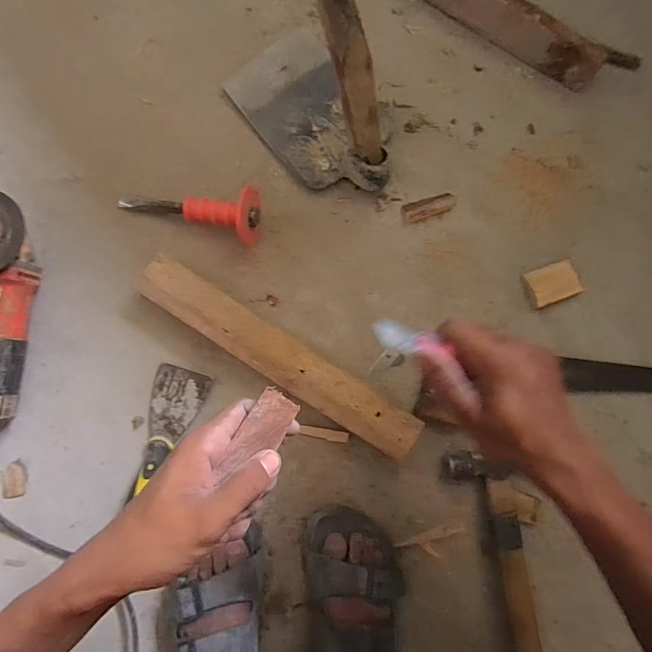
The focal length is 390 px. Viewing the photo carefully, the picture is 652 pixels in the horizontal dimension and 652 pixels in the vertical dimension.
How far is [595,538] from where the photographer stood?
281 millimetres

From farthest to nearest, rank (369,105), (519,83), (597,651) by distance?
(519,83)
(597,651)
(369,105)

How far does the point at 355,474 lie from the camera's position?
1.711ft

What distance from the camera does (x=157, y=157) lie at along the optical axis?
55.2 cm

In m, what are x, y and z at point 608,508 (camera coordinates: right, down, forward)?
(0.193, 0.125, 0.270)

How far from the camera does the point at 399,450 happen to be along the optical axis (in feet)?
1.62

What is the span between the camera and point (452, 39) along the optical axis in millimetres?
614

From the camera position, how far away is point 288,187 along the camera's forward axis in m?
0.56

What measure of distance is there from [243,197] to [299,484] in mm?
380

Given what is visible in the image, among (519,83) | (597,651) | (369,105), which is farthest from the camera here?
(519,83)

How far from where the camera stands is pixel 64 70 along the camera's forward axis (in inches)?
21.44

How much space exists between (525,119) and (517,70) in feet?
0.27

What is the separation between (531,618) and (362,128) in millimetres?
619

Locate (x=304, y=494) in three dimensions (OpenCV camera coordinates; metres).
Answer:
(-0.029, 0.223, 0.519)

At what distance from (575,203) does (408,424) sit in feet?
1.38

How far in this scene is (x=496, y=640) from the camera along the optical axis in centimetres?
48.7

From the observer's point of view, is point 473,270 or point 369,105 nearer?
point 369,105

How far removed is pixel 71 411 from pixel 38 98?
43.9 cm

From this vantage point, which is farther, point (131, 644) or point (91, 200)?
point (91, 200)

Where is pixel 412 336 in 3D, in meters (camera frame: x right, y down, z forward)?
(0.065, 0.008, 0.292)

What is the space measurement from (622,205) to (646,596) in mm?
538

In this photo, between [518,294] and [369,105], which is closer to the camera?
[369,105]

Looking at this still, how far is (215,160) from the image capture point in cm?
56.0
